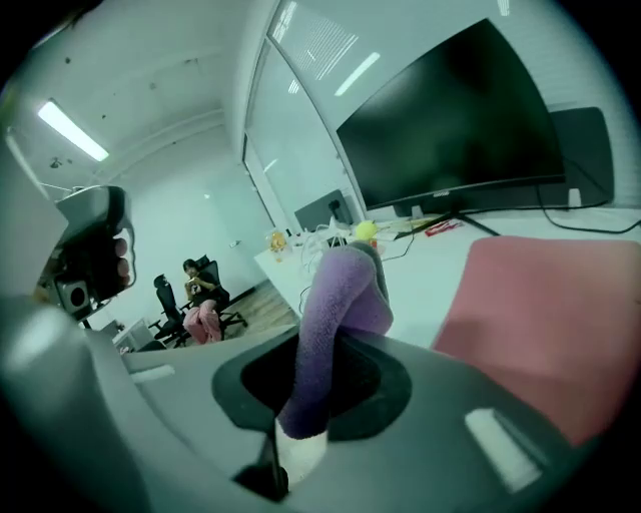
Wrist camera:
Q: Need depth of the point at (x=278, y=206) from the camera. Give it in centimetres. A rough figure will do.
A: 207 cm or so.
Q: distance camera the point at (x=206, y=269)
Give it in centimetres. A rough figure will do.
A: It's 209 cm away.
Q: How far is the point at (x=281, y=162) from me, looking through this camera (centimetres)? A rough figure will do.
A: It's about 136 cm away.
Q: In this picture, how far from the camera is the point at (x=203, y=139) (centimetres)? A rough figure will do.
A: Looks like 216 cm.
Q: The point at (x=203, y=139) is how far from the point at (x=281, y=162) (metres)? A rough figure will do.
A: Just about 2.48 m.
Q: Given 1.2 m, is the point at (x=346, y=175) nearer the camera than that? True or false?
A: True.
